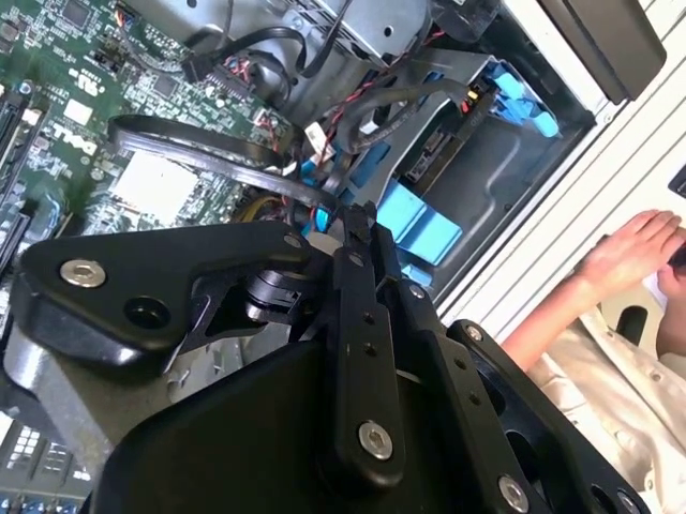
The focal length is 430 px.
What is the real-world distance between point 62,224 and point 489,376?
1.005 ft

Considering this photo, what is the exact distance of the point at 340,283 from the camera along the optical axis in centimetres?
10.5

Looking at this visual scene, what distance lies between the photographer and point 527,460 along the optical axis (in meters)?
0.093

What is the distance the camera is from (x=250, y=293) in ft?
0.346

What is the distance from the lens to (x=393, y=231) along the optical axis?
0.734ft

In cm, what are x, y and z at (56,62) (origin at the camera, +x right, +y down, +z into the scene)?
(-17.5, -11.9, 25.7)

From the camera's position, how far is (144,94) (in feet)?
0.914

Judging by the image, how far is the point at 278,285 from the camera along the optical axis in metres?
0.105

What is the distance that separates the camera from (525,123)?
0.246 metres

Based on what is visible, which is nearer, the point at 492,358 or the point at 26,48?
the point at 492,358

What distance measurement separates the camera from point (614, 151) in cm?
44.0

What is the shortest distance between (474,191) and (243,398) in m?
0.231

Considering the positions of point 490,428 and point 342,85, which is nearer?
point 490,428

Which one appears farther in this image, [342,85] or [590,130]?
[342,85]

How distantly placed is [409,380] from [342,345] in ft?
0.066

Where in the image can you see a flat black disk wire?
(204, 145)

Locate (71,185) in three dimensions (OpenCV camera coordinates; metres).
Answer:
(-0.187, -0.049, 0.292)

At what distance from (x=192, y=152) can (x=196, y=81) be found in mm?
143
